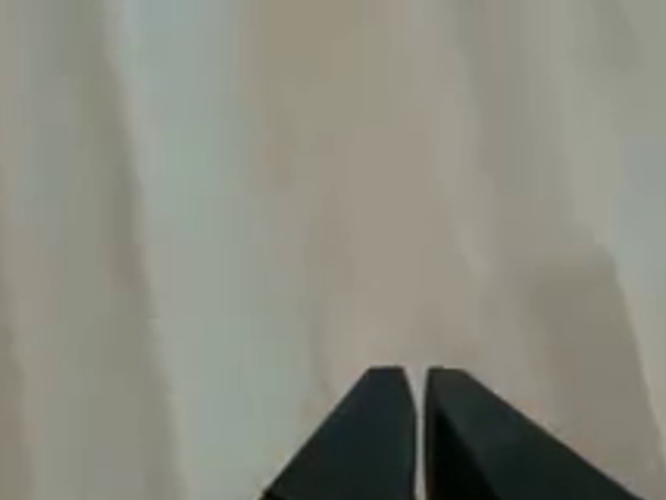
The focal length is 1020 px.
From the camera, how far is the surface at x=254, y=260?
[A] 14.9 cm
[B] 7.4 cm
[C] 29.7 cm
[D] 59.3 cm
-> [C]
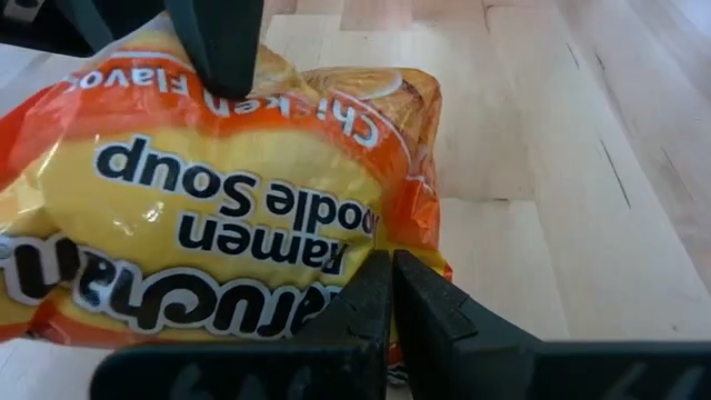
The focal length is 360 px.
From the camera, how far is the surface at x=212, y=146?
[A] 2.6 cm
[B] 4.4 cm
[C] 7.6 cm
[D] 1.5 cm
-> [C]
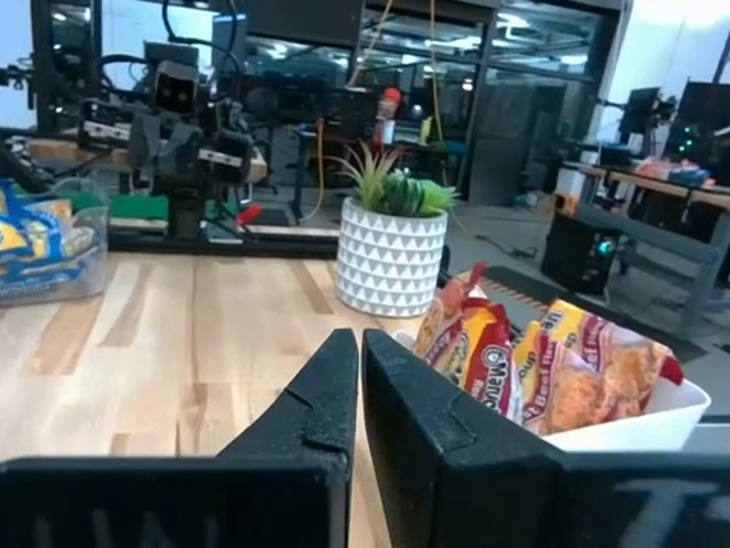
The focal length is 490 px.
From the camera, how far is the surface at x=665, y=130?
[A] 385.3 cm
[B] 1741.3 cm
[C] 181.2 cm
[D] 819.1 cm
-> [A]
